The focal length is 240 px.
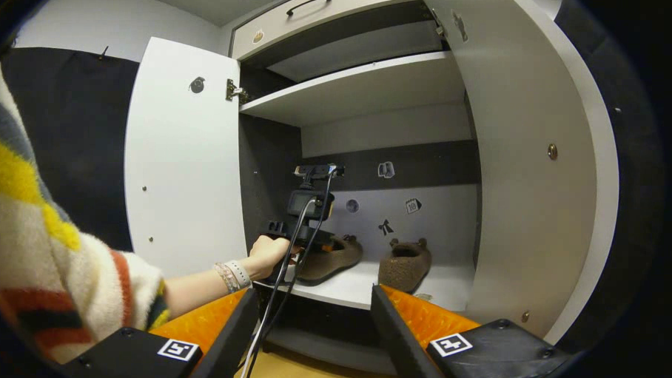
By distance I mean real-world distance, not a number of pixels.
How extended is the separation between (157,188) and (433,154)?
24.68 inches

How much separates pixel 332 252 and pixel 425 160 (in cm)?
35.2

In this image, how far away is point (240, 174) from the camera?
513mm

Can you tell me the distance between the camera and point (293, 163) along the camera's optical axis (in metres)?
0.697

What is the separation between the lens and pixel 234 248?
0.469 metres

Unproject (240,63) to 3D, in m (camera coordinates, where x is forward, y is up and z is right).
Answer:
(0.511, 0.384, -0.246)

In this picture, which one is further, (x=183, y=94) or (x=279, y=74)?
(x=279, y=74)

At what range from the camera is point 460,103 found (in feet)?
1.716

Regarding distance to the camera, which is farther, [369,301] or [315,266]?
[315,266]

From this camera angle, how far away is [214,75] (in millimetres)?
435

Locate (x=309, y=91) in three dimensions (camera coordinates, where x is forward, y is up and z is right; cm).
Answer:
(44.9, 23.1, -5.0)

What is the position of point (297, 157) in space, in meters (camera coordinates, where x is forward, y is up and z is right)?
(0.717, 0.110, -0.117)

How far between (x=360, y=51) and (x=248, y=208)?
1.837 ft

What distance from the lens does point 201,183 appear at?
41.3cm

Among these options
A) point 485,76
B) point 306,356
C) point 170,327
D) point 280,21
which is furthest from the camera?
point 306,356

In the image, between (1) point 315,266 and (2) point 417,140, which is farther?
(2) point 417,140

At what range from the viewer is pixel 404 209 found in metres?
0.610

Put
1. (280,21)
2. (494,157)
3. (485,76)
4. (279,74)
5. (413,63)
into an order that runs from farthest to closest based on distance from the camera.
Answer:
(279,74) → (280,21) → (413,63) → (494,157) → (485,76)

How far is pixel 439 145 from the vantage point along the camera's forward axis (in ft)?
1.848

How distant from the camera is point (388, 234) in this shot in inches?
24.79

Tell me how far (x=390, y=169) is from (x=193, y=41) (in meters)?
2.226

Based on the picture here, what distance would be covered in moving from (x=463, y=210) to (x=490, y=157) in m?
0.368

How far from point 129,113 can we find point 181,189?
19.6cm
